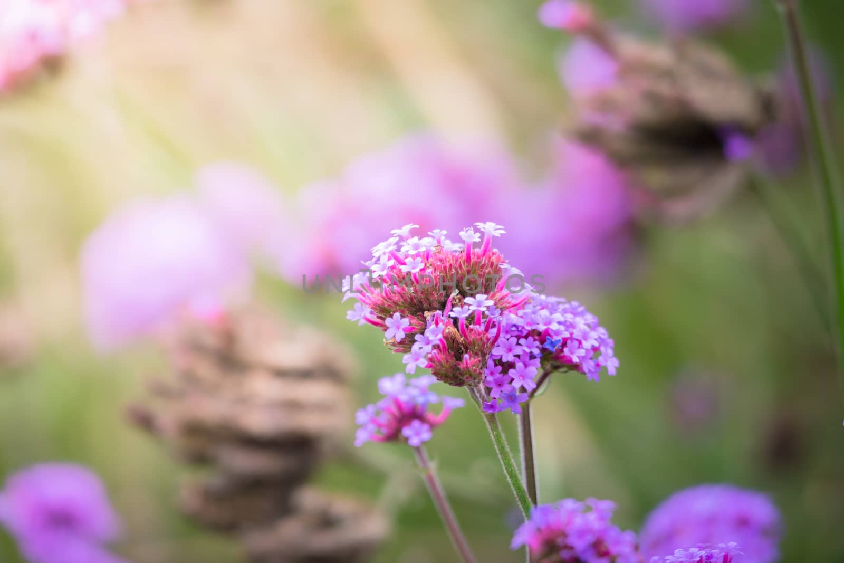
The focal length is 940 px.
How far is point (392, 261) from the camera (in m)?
0.168
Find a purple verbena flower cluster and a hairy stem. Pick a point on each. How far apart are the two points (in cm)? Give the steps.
Purple verbena flower cluster: at (475, 316), depth ≈ 16.5 cm
Hairy stem: at (503, 455), depth ≈ 16.3 cm
Offset across the image ≈ 2.4 cm
Depth offset = 16.5 - 16.3 = 0.2 cm
Distance = sqrt(offset across the image^2 + depth offset^2) = sqrt(2.4^2 + 0.2^2) = 2.4 cm
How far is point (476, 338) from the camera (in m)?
0.161
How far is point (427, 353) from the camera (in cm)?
16.5
